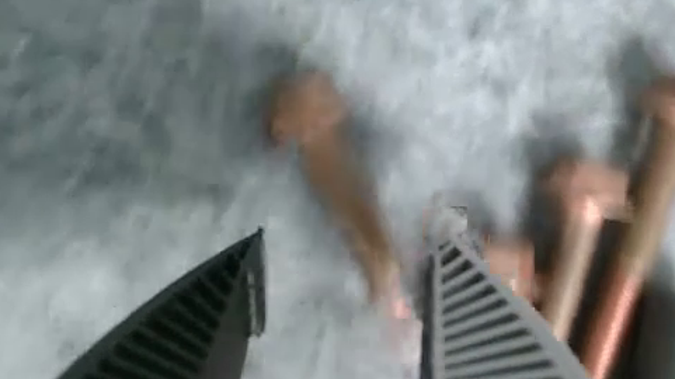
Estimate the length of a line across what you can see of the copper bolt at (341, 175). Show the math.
Real size ~ 4.8 cm
Opposite edges: (287, 85), (399, 271)
Apparent size = sqrt((399 - 287)**2 + (271 - 85)**2) = 217 px
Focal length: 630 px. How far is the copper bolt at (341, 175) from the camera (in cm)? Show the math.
Distance from the camera = focal length * real size / apparent size = 630 * 4.8 / 217 = 13.9 cm
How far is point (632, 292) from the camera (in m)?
0.14
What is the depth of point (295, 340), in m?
0.14
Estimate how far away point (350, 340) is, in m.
0.14
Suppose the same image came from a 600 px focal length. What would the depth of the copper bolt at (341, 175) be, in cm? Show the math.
Distance from the camera = focal length * real size / apparent size = 600 * 4.8 / 217 = 13.3 cm
